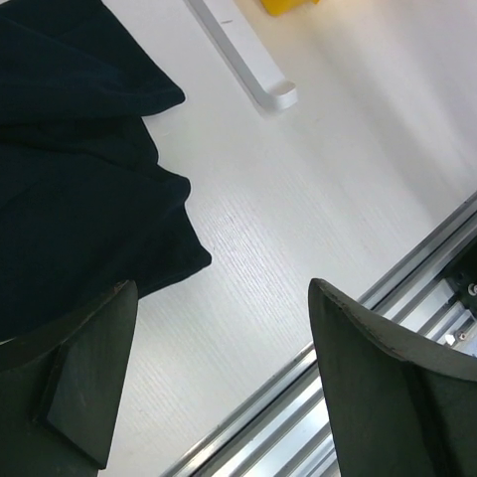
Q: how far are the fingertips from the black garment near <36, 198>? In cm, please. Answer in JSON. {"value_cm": 18.9}
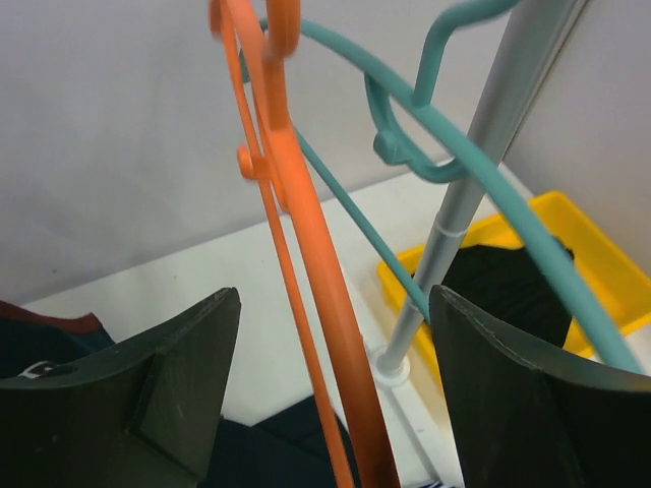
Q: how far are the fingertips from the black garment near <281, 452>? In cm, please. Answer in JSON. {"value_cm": 40.7}
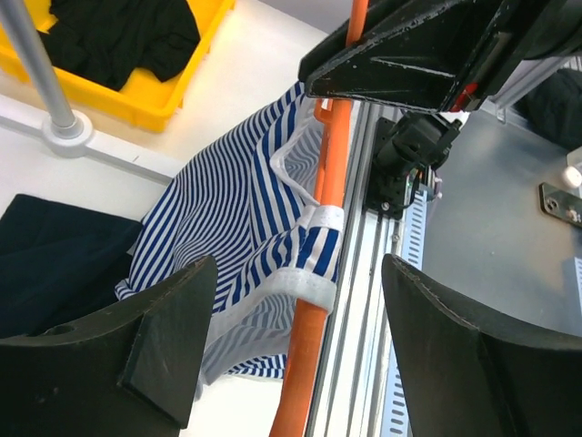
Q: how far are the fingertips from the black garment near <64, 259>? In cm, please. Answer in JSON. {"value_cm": 34.8}
